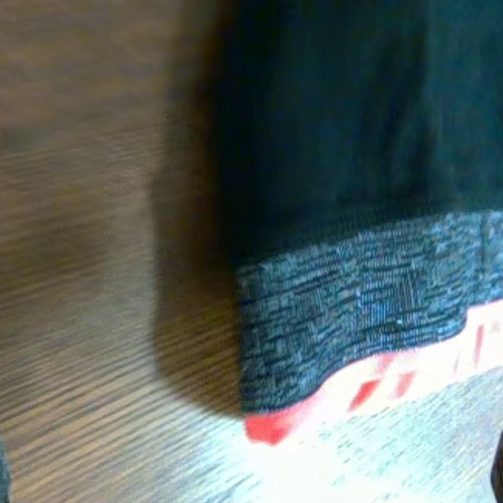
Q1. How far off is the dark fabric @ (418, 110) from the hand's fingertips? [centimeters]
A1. Something like 11.1 cm.

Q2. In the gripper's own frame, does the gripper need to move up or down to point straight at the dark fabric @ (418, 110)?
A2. It's up in the gripper's frame.

